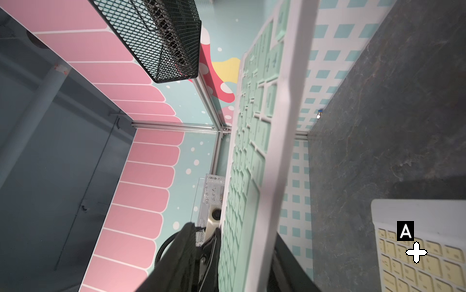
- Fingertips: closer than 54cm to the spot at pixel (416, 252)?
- Yep
